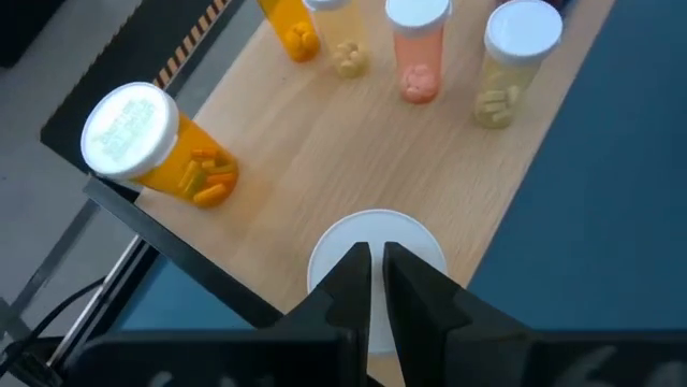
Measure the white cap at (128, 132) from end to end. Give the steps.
Actual span ≈ 4.5 cm
Endpoints: (99, 173), (161, 90)
Span in pixels = √((161 − 99)² + (173 − 90)²) = 104 px
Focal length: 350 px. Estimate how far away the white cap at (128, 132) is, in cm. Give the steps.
Depth = focal length × actual span ÷ span in pixels = 350 × 4.5 ÷ 104 = 15.1 cm
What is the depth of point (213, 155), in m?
0.192
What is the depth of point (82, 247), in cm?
145.7
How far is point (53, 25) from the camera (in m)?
1.923
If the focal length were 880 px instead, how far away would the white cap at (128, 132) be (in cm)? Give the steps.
Depth = focal length × actual span ÷ span in pixels = 880 × 4.5 ÷ 104 = 38.1 cm
